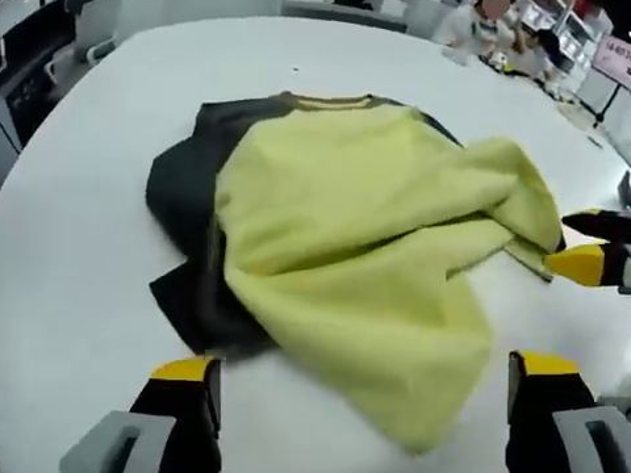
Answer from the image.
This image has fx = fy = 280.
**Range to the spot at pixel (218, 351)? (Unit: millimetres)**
Its depth is about 149 mm.

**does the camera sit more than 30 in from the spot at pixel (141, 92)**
No

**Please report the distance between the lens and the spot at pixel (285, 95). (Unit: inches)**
Maybe 12.9 in.

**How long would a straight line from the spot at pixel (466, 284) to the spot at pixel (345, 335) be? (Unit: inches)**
My estimate is 4.4 in.

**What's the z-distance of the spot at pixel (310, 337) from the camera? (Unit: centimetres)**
It's 14.1 cm away.

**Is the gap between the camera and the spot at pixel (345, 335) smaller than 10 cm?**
No

